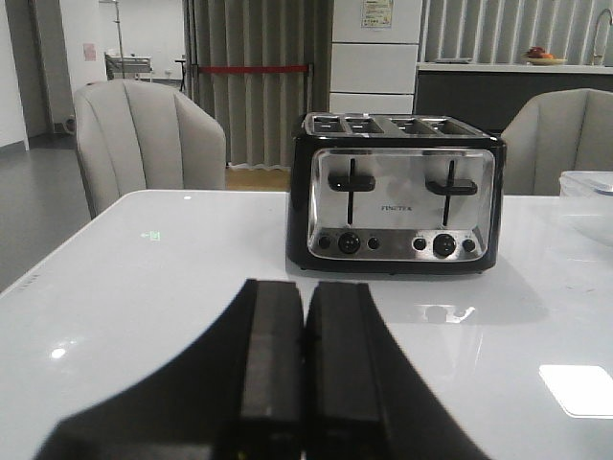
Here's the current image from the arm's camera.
### what depth is point (110, 445) at
In cm, please. Digits only.
5.4

### What distance separates point (231, 262) from the camera? In cm, please. Digits only.
61.6

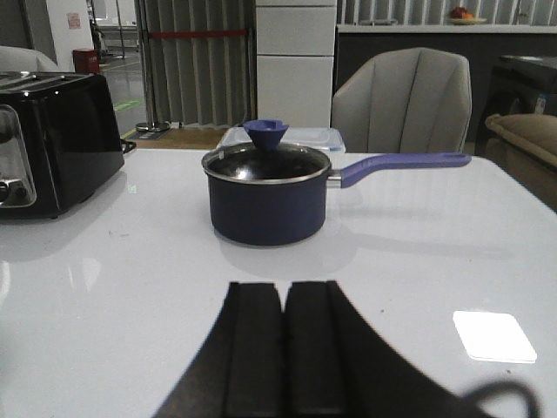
### what depth is point (82, 394) at
In cm, please. Digits only.
33.6

### What distance separates point (352, 385) from the camera? In cm, please. Digits only.
7.7

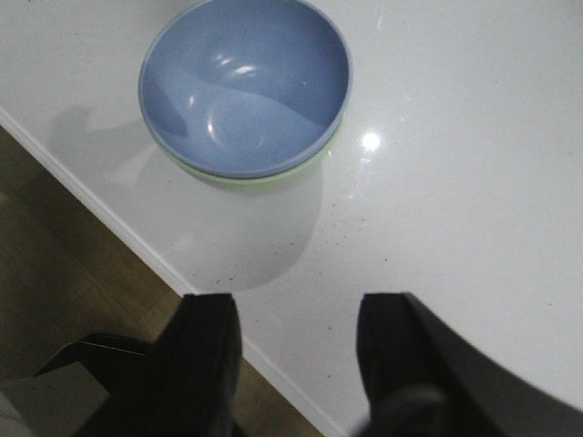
### what depth is point (322, 128) at
In cm, please. Digits only.
31.1

### What distance separates point (79, 87) from the camera? In cm, please. Digits only.
37.3

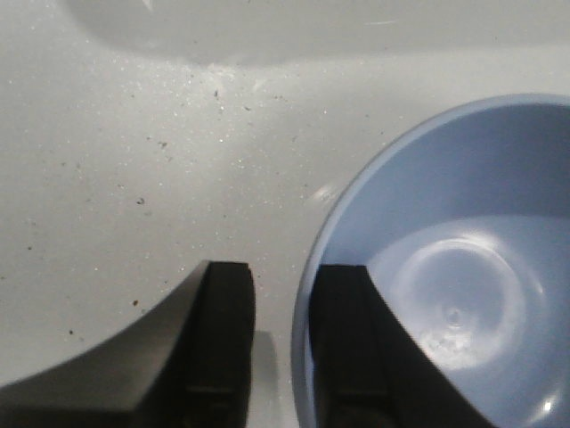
### what depth is point (302, 373) at
In cm, please. Digits only.
10.5

### What distance separates point (139, 91) from the camera? In cm, please. Digits only.
16.4

